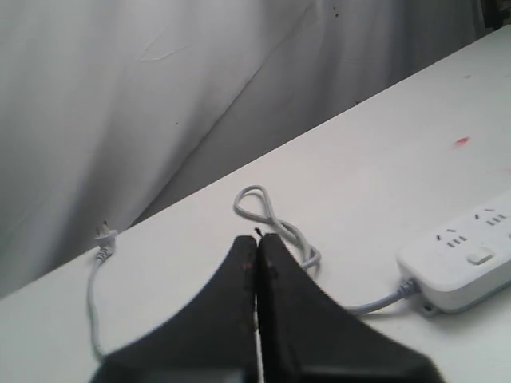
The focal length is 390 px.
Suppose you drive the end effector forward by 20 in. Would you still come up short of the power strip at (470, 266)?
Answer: No
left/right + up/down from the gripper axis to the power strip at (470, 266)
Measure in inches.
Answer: 6.5 in to the right, 4.1 in down
